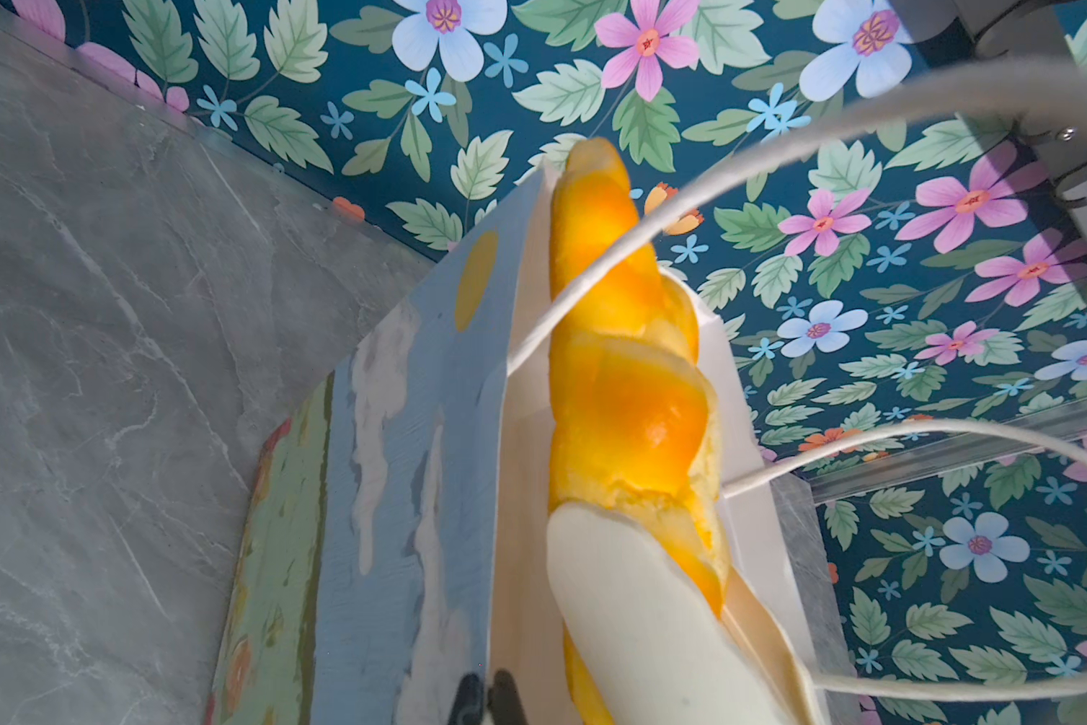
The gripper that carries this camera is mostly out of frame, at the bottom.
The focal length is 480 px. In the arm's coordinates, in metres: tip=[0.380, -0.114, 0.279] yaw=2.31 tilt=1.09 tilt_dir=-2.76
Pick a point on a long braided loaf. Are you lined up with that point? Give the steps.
Long braided loaf: pixel (621, 405)
Where the gripper would land, going straight down: (424, 705)
Gap right in the picture ~ 0.013 m
Gap up in the picture ~ 0.051 m
Picture right, in the arm's axes = (cos(yaw), sin(yaw)) = (cos(2.31), sin(2.31)) = (-0.674, 0.739)
Picture up, in the arm's axes = (-sin(yaw), cos(yaw)) = (-0.739, -0.674)
Move = gap right * picture right + gap up * picture up = 0.013 * (-0.674, 0.739) + 0.051 * (-0.739, -0.674) = (-0.046, -0.025) m
Goal = tip + move = (0.380, -0.114) + (-0.046, -0.025) = (0.334, -0.139) m
Distance to move = sqrt((-0.046)**2 + (-0.025)**2) = 0.052 m
Lined up (within 0.02 m)? 0.052 >= 0.02, so no
